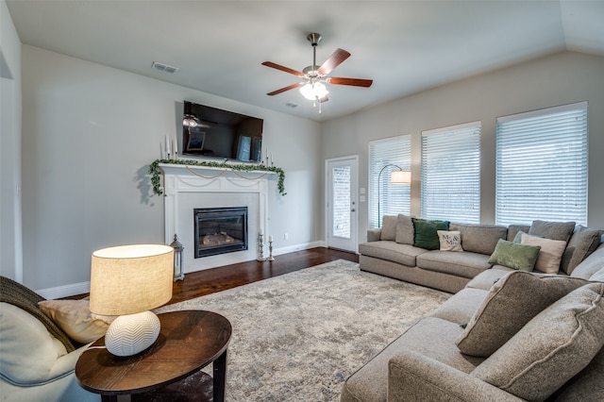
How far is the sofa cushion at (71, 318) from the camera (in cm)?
131.1
